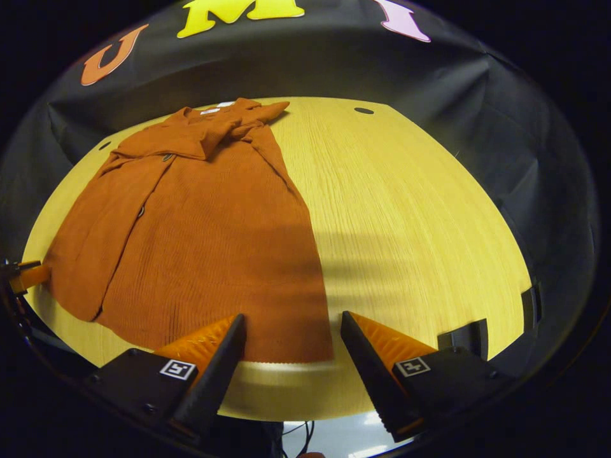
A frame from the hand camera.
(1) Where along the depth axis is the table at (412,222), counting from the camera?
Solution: 20.8 centimeters
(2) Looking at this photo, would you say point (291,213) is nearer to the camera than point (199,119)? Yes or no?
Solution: Yes
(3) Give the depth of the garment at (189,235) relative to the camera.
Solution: 17.8 centimeters
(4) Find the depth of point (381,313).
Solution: 14.5 centimeters
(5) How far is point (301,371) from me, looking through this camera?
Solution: 11.4 centimeters
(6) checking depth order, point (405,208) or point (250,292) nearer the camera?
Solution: Point (250,292)
